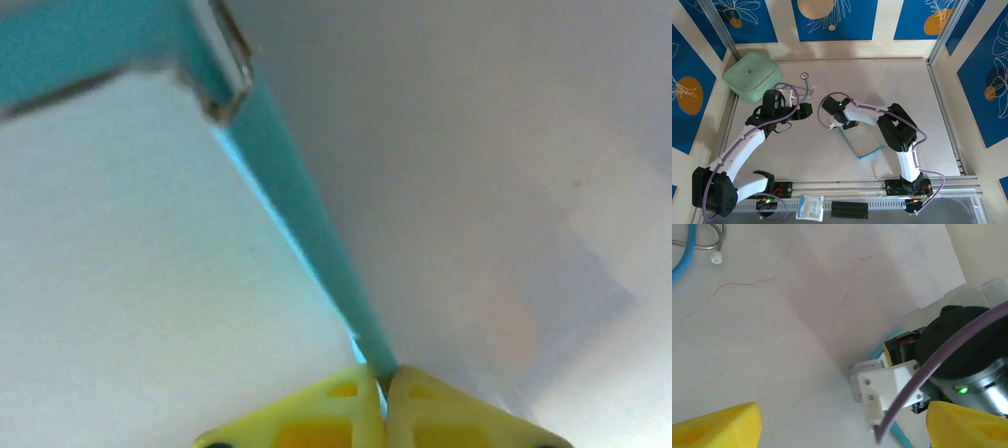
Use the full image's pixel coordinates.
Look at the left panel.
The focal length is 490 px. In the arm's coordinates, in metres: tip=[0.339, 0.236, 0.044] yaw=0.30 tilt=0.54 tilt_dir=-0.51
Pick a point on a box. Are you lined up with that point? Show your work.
Box: at (297, 214)
Spot straight below the gripper: (341, 295)
Gap right in the picture ~ -0.007 m
Gap up in the picture ~ 0.028 m
Picture right, in the arm's axes = (cos(yaw), sin(yaw)) = (cos(0.30), sin(0.30)) = (0.955, 0.296)
Picture up, in the arm's axes = (-sin(yaw), cos(yaw)) = (-0.296, 0.955)
Move = gap right * picture right + gap up * picture up = -0.007 * (0.955, 0.296) + 0.028 * (-0.296, 0.955) = (-0.015, 0.025) m
Target = tip + move = (0.339, 0.236) + (-0.015, 0.025) = (0.324, 0.261) m
Distance to move = sqrt((-0.015)**2 + 0.025**2) = 0.029 m
Lined up (within 0.02 m)? 0.029 >= 0.02, so no
